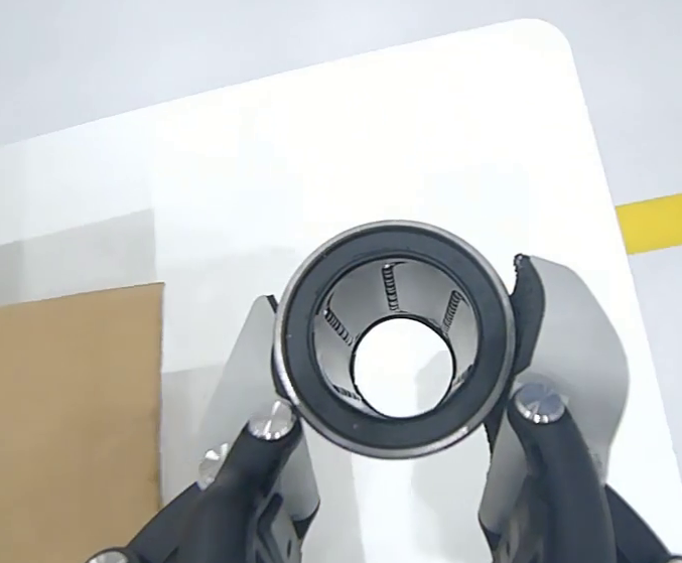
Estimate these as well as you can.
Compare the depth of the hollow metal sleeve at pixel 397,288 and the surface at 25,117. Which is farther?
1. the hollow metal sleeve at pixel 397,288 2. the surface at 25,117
2
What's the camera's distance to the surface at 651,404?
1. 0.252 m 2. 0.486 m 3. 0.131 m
1
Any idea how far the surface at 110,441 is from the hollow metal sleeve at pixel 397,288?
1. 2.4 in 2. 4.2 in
2
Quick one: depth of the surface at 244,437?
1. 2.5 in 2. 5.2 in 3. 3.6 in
3
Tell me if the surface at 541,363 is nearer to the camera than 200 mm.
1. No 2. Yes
2
